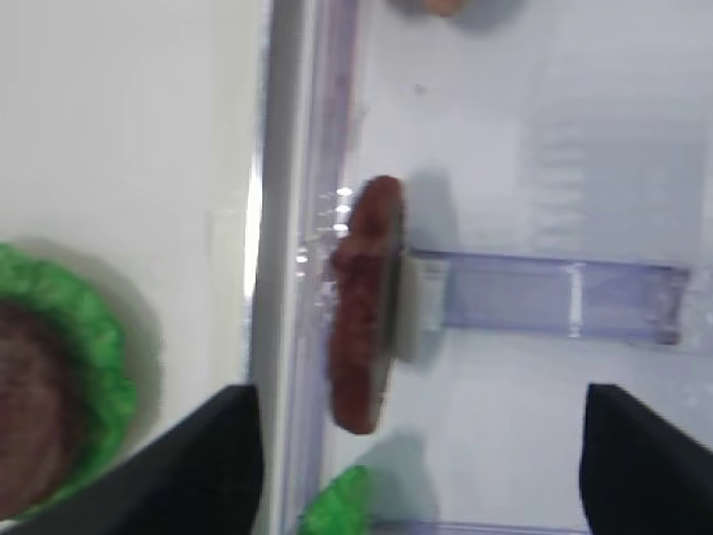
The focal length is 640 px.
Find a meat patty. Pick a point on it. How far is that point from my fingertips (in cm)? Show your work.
Where the fingertips would meet: at (420, 425), depth ≈ 12.2 cm
Meat patty: at (42, 407), depth ≈ 25.0 cm
Forward = object depth - fingertip depth = 25.0 - 12.2 = 12.8 cm
Right of the fingertips ≈ -14.7 cm
Down from the fingertips ≈ 1.8 cm
Total distance = sqrt(forward^2 + right^2 + down^2) = sqrt(12.8^2 + (-14.7)^2 + 1.8^2) = 19.6 cm
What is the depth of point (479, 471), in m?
0.295
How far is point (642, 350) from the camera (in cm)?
28.3
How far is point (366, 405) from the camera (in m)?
0.201
